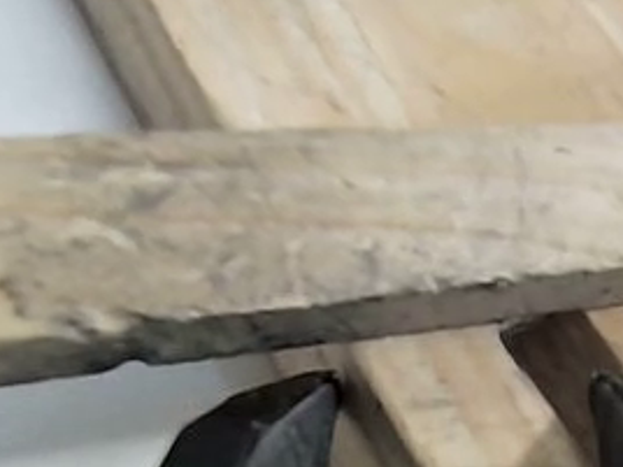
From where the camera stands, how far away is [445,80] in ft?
0.428

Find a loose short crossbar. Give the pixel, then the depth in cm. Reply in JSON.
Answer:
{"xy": [354, 240], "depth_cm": 9.5}

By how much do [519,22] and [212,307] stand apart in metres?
0.096

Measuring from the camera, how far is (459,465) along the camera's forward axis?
0.082 metres

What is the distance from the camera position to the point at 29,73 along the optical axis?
155 mm

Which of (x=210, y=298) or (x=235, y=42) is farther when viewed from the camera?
(x=235, y=42)

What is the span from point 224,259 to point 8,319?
0.078 ft

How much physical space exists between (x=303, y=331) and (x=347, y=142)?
1.08 inches

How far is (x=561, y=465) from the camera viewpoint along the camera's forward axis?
0.083m

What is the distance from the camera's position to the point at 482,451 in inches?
3.28

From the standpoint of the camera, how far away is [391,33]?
134 mm

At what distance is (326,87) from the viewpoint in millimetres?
123

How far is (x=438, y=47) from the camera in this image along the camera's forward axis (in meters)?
0.135

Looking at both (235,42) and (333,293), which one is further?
(235,42)

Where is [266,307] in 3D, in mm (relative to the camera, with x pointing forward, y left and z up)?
(88, 5, -9)

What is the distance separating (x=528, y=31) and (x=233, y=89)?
6.6 centimetres

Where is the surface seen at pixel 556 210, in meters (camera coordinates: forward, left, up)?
(0.098, -0.035, 0.004)
